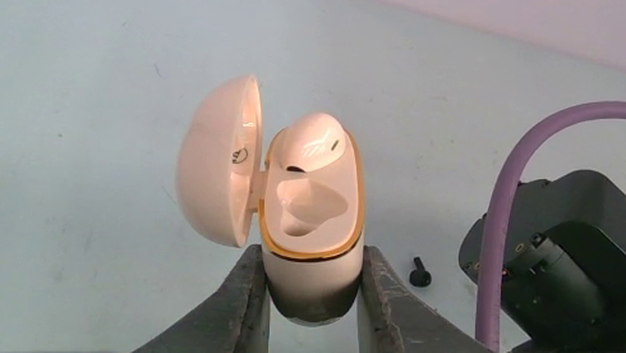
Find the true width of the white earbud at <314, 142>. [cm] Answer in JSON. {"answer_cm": 1.7}
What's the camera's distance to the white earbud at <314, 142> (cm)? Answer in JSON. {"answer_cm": 12.5}
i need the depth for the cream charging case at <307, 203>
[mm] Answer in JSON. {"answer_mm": 120}
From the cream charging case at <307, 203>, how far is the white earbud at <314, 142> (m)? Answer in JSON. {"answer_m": 0.015}
